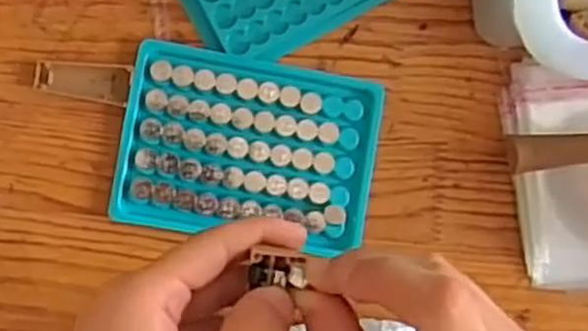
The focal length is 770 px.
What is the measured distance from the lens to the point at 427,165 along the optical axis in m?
0.431

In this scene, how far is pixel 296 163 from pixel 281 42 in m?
0.065

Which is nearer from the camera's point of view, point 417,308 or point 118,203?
point 417,308

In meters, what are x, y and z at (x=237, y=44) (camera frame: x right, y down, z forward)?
(-0.030, -0.064, 0.405)

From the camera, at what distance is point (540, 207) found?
431mm

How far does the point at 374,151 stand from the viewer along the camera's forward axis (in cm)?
41.7

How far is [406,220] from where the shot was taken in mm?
431

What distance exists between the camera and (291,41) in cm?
41.0

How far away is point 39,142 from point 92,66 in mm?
49

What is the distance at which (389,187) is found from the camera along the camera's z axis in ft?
1.399

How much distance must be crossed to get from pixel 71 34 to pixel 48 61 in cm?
2.0

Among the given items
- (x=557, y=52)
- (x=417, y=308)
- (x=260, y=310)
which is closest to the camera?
(x=417, y=308)

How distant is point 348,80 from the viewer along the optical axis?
41.5 cm

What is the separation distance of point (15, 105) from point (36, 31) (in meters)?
0.041

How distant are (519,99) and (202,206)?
182 millimetres

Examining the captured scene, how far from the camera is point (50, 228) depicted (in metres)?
0.396

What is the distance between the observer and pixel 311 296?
0.885 ft

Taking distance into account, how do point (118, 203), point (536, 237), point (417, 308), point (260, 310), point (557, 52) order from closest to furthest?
point (417, 308)
point (260, 310)
point (557, 52)
point (118, 203)
point (536, 237)

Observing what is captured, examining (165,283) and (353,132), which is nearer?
(165,283)

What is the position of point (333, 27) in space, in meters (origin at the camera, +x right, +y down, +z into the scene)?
(0.021, -0.075, 0.417)

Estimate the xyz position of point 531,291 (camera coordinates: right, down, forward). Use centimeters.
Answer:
(12.7, 6.7, 44.2)

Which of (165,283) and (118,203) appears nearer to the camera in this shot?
(165,283)
